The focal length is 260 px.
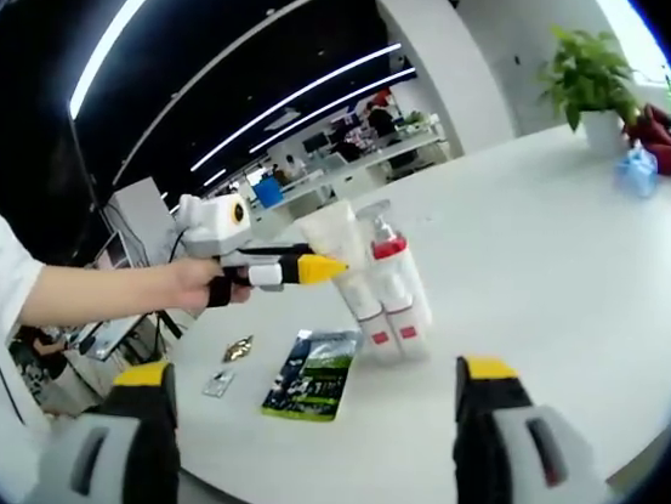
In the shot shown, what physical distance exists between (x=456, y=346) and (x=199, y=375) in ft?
1.474

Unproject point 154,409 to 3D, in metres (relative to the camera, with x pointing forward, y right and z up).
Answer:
(0.057, -0.060, -0.055)

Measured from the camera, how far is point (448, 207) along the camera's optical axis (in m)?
0.589

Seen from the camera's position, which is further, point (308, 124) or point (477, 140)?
point (308, 124)

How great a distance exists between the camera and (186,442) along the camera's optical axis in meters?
0.246

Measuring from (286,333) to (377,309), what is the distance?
244mm

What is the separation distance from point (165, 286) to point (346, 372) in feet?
0.782

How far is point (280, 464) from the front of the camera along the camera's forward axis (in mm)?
192

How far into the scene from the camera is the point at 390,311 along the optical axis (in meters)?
0.231

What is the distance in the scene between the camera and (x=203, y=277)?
256mm

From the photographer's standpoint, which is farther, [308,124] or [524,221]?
[308,124]

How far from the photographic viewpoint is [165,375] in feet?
0.256

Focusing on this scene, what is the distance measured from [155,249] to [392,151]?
403.6 centimetres

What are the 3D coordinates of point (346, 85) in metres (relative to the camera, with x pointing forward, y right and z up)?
(5.034, 0.333, 3.878)

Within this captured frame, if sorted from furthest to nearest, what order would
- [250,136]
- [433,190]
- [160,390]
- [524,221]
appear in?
[250,136] → [433,190] → [524,221] → [160,390]

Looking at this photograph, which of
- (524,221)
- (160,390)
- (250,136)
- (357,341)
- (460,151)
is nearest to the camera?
(160,390)

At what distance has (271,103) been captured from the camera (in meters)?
4.051

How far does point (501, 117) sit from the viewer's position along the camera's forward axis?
1.961 m

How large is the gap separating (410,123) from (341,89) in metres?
1.830

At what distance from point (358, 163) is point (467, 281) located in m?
2.696

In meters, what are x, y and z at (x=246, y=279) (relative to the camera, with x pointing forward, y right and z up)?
(0.260, -0.095, -0.030)

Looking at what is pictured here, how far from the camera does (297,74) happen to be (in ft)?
11.295

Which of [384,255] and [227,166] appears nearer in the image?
[384,255]
